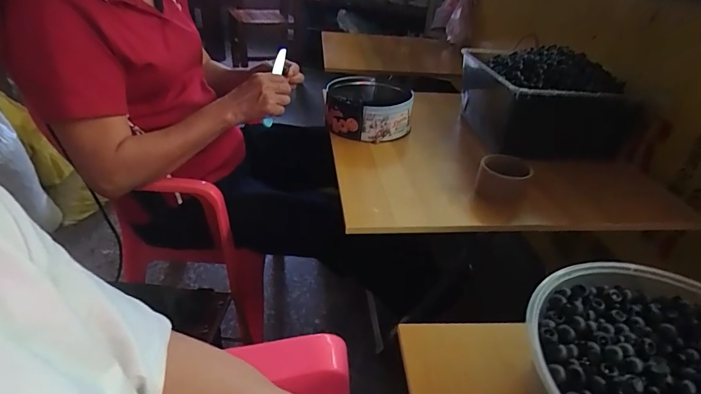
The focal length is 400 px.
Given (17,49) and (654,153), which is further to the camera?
(654,153)

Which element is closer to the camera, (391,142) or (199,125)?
(199,125)

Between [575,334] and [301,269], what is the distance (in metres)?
1.083

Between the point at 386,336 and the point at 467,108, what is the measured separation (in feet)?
2.018

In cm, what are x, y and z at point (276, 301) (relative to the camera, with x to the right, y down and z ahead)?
(-22.8, 32.2, 124.9)

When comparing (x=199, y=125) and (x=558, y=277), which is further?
(x=199, y=125)

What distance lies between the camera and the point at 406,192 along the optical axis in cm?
68.9

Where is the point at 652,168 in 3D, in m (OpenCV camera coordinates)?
(0.655, -0.063, 0.879)

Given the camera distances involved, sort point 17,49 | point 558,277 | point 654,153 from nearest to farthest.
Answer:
point 558,277
point 17,49
point 654,153

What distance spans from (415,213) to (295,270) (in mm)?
803

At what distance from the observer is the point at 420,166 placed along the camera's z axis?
793 mm

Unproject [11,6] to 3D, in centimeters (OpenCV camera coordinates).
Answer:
(-55.4, -31.2, 66.2)

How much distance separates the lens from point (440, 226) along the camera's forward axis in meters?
0.603

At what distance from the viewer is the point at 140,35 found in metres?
0.730

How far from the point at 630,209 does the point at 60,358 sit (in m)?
0.780

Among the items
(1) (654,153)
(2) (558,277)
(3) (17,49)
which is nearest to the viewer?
(2) (558,277)

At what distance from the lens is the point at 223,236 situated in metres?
0.831

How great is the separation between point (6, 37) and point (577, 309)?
93.2 cm

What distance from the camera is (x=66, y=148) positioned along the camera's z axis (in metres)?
0.676

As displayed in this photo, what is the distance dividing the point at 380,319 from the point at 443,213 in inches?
17.30

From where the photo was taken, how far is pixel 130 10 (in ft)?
2.371

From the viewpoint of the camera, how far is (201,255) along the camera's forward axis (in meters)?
0.883

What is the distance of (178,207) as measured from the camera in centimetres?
82.5
